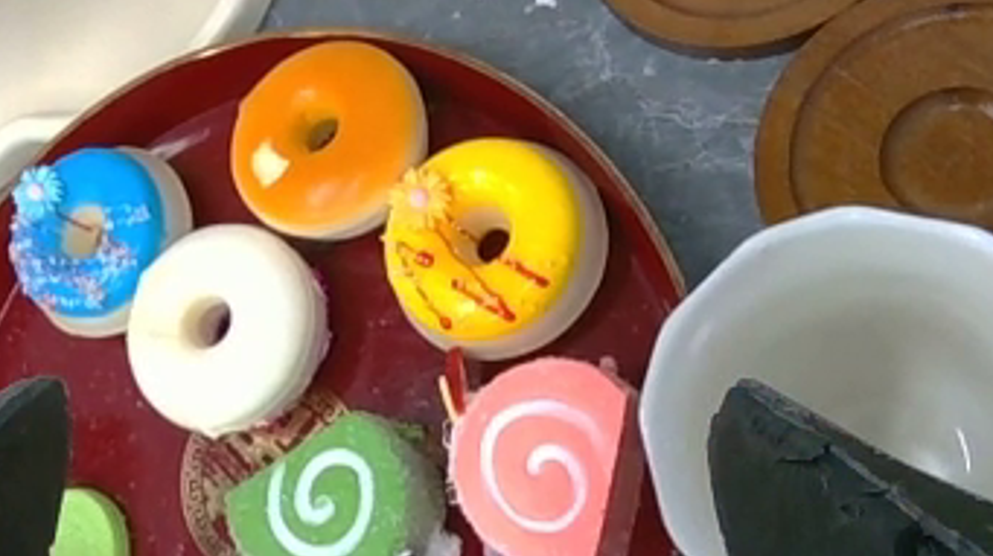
**Suppose a toy car drives from the blue donut located at 77,286 straight to the photo's right side. Does it have to cross the middle of the photo?**
yes

**To get the pink sweet located at 543,443 sliding toward the blue donut located at 77,286, which side of it do I hit, left or right, camera view?**
right

